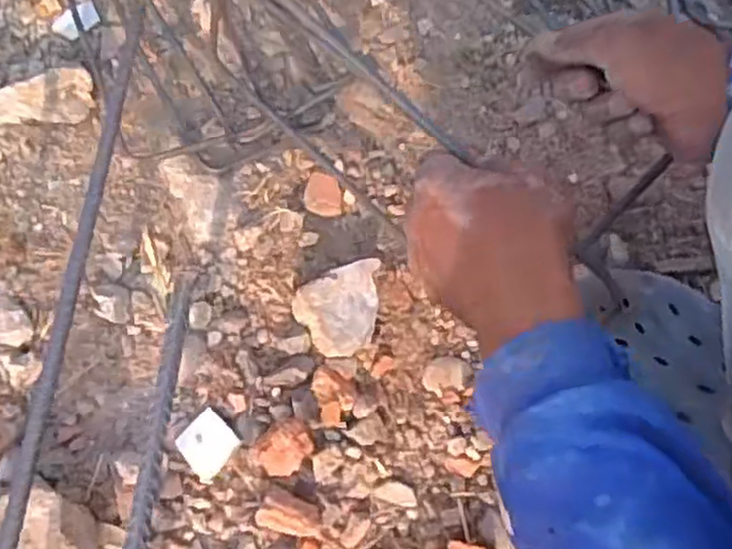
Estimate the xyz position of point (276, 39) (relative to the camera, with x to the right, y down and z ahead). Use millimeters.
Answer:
(-80, -210, 659)

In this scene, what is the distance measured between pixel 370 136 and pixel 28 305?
306mm

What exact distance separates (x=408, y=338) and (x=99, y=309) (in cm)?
23.4

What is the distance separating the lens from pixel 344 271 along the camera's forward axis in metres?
0.567

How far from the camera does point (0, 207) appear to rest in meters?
0.577

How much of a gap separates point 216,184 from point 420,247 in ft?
0.823

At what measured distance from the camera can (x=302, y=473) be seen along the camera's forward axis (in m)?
0.539

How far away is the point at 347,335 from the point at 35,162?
0.963 ft

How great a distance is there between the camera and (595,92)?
1.533 feet

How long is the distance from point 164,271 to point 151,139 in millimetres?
119

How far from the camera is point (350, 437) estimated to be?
1.793 feet

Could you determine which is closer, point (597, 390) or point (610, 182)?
point (597, 390)

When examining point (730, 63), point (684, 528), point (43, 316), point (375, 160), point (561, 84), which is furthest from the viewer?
point (375, 160)

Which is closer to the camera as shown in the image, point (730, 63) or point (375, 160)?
point (730, 63)

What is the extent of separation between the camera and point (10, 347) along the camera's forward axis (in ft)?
1.793

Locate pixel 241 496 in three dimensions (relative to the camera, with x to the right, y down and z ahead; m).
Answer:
(-0.087, 0.152, 0.534)

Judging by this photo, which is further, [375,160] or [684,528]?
[375,160]

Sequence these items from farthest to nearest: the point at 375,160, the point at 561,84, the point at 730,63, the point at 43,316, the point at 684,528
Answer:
the point at 375,160
the point at 43,316
the point at 561,84
the point at 730,63
the point at 684,528

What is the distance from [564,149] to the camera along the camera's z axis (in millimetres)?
642

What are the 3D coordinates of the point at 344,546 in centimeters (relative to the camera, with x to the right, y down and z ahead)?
(-1.7, 18.1, 53.1)

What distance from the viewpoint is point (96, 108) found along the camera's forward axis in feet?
1.992

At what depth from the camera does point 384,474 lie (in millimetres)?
548

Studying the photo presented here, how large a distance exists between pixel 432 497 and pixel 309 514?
0.088 metres
